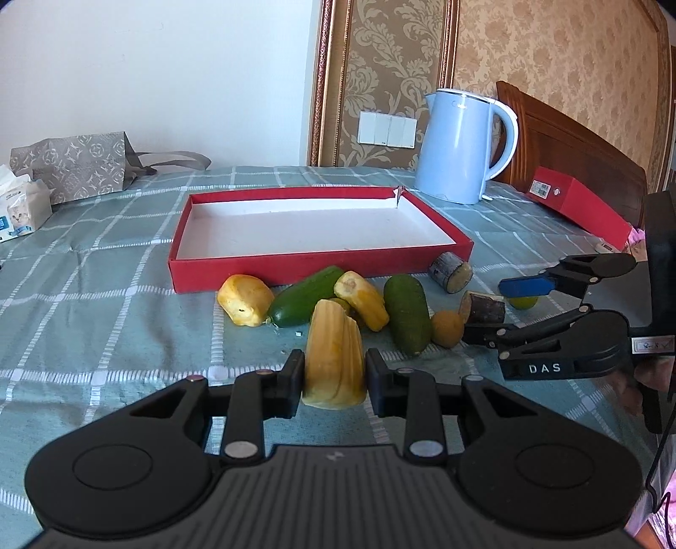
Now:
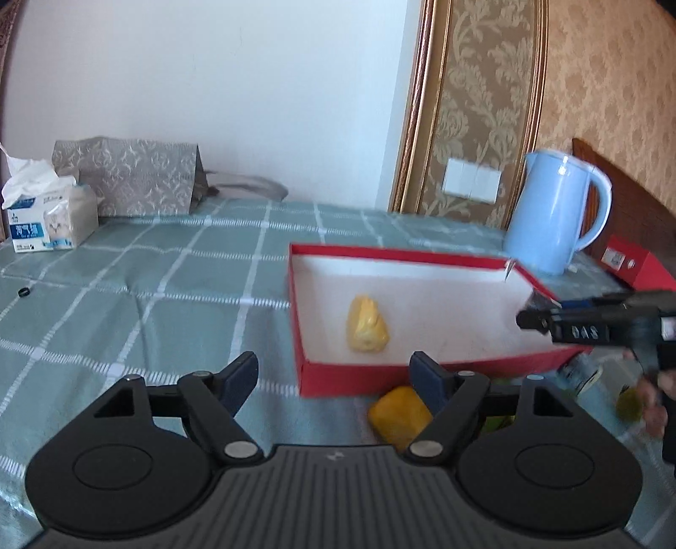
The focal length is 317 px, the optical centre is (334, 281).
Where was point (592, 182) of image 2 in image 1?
[496, 113]
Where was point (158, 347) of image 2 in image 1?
[89, 279]
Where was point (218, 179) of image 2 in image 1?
[153, 160]
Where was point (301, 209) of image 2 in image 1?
[220, 173]
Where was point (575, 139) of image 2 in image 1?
[499, 83]
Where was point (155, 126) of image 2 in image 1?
[95, 122]
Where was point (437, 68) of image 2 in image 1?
[342, 30]
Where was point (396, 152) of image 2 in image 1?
[309, 112]
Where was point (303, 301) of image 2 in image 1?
[198, 235]
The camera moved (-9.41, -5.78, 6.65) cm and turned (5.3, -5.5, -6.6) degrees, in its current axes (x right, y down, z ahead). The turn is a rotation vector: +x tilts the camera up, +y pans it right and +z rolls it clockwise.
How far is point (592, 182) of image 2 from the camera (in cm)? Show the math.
Match in image 1: (496, 113)
Lens distortion: too large to triangulate
Depth ≈ 45.1 cm
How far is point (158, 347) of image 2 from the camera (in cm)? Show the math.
Match in image 1: (89, 279)
Lens distortion: too large to triangulate
Depth ≈ 21.8 cm
